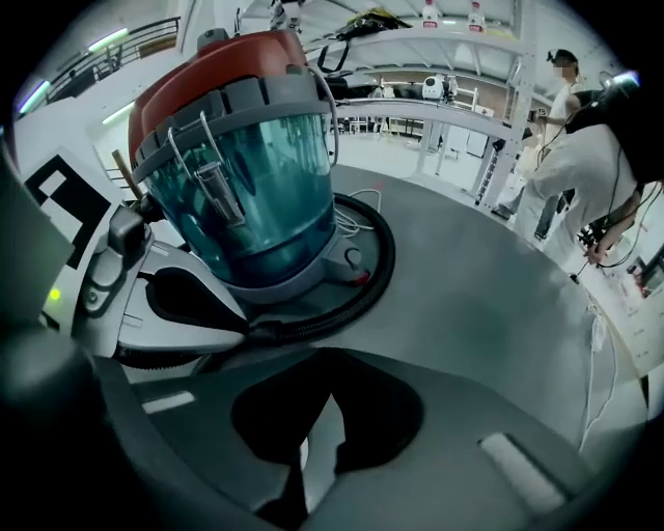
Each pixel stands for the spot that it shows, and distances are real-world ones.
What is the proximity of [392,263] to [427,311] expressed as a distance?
12.6cm

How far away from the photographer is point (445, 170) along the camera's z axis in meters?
1.663

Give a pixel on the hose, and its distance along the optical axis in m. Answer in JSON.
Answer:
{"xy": [386, 255], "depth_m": 0.349}

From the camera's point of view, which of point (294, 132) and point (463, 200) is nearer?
point (294, 132)

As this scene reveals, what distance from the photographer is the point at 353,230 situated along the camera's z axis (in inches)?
17.80

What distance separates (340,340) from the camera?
269 mm

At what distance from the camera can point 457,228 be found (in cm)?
44.0

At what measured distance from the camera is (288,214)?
0.632ft

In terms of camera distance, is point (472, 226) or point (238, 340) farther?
point (472, 226)

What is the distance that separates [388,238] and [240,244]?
33.1 cm

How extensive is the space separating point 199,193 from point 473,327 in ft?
1.619

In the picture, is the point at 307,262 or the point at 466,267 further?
the point at 466,267

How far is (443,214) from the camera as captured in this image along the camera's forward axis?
1.622 ft

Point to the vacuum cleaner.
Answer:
(244, 175)

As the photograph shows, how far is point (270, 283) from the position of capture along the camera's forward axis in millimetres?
241

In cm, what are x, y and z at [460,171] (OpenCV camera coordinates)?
(184.5, -141.3, 168.4)

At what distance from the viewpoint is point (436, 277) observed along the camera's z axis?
13.17 inches

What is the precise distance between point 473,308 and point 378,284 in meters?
0.230

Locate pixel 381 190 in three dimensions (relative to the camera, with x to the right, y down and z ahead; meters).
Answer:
(0.213, -0.345, 0.629)
